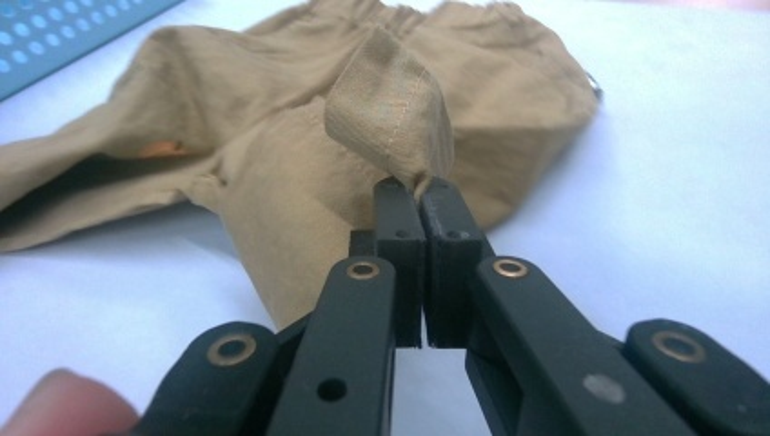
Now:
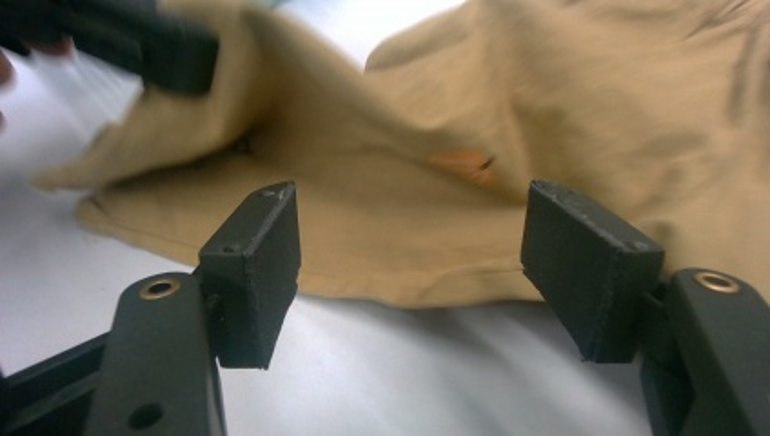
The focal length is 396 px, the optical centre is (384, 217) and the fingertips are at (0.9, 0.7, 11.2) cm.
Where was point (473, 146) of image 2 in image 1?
[161, 138]
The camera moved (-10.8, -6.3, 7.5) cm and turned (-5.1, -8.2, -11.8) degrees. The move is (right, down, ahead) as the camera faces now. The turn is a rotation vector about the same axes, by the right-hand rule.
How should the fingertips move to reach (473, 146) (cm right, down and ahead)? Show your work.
Match in image 1: (161, 138)
Lens distortion: small
Without the rotation = (161, 138) rotated by (5.1, 8.2, 11.8) degrees = (249, 70)
Parallax in x = 249 - 473 = -224 px
Pixels from centre = 249 - 384 = -135 px
Depth = (focal length * move right - pixels from centre * move ahead) / parallax = (396 * (-10.8) - (-135) * 7.5) / (-224) = (-4276.8 - (-1012.5)) / (-224) = -3264.3 / (-224) = 14.6 cm
Right of the camera = (x - centre x) * depth / focal length = (473 - 384) * 14.6 / 396 = 3.3 cm
Down from the camera = (y - centre y) * depth / focal length = (146 - 217) * 14.6 / 396 = -2.6 cm
From the fingertips = (right, down, depth) - fingertips = (3.3, -2.6, 14.6) - (0.9, 0.7, 11.2) = (2.4, -3.3, 3.4) cm
If I closed now, would that point be between the fingertips? no
